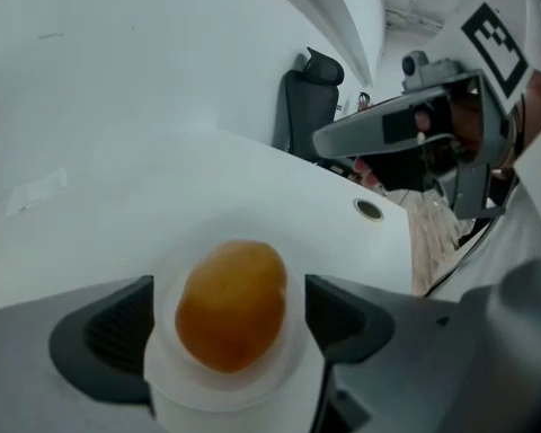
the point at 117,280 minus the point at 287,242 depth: -4 in
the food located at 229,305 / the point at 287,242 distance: 6 in
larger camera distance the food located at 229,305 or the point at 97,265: the point at 97,265
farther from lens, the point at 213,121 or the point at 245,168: the point at 213,121
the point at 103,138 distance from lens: 9 in
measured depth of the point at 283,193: 12 in
